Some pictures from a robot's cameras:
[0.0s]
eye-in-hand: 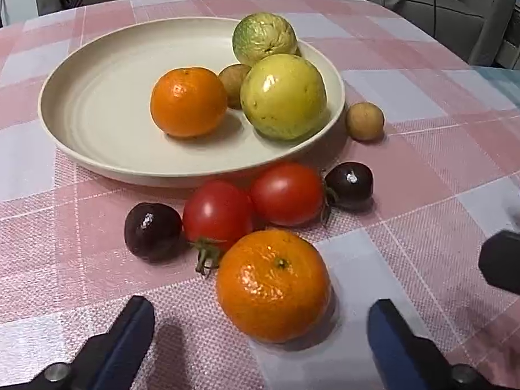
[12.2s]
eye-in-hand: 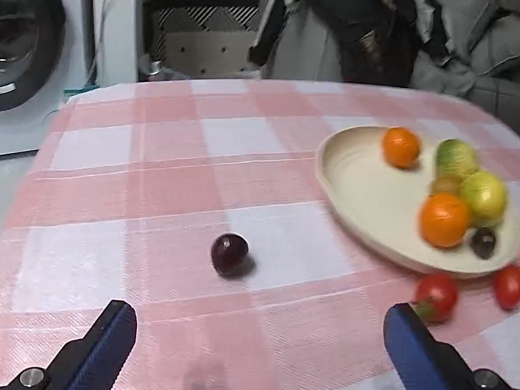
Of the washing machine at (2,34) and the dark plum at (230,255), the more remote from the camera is the washing machine.
